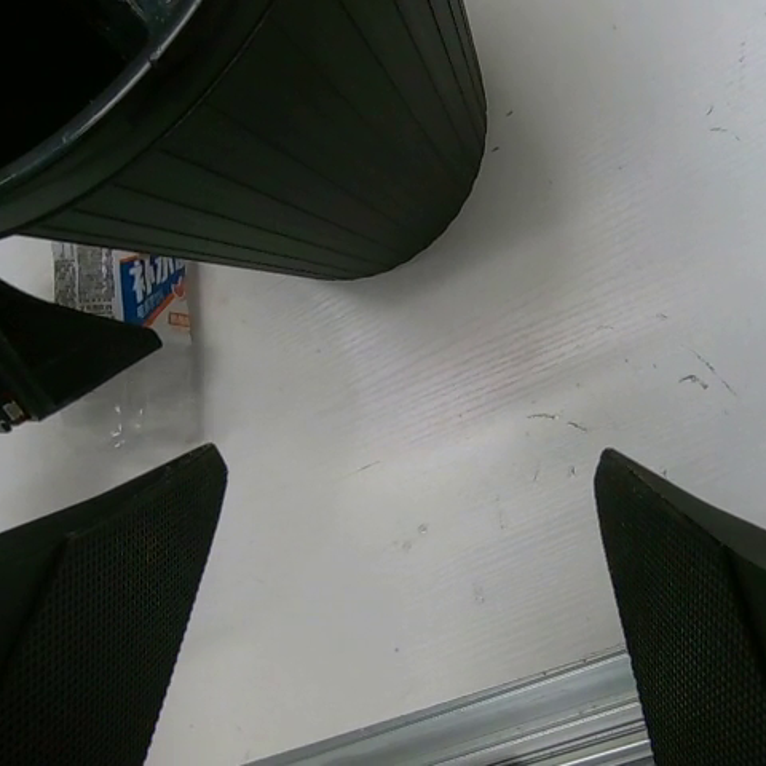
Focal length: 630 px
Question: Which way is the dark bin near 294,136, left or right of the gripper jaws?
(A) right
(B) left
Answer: B

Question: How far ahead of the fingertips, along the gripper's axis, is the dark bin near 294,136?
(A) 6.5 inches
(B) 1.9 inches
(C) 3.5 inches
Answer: C

